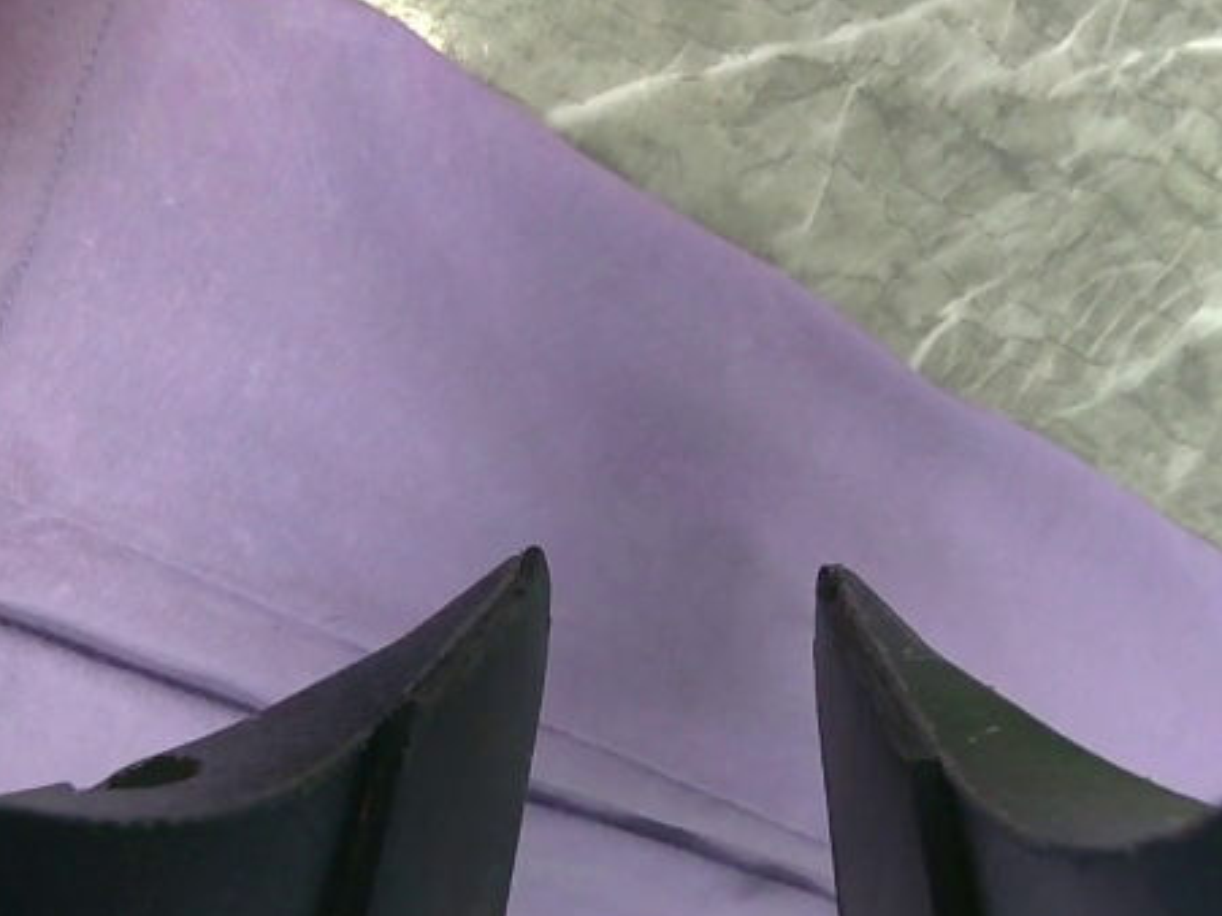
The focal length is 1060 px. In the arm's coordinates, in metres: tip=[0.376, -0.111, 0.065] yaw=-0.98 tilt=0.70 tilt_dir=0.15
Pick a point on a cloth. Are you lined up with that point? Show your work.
Cloth: at (375, 345)
Going straight down, the gripper lands at: (597, 484)
Gap right in the image ≈ -0.037 m
Gap up in the image ≈ 0.027 m
Image right, in the arm's axes = (cos(yaw), sin(yaw)) = (cos(-0.98), sin(-0.98)) = (0.557, -0.830)
Image up, in the arm's axes = (-sin(yaw), cos(yaw)) = (0.830, 0.557)
Move = gap right × image right + gap up × image up = -0.037 × (0.557, -0.830) + 0.027 × (0.830, 0.557) = (0.002, 0.046) m
Goal = tip + move = (0.376, -0.111) + (0.002, 0.046) = (0.378, -0.065) m
Length of the move = √(0.002² + 0.046²) = 0.046 m
Lined up (within 0.02 m)? 0.046 ≥ 0.02, so no
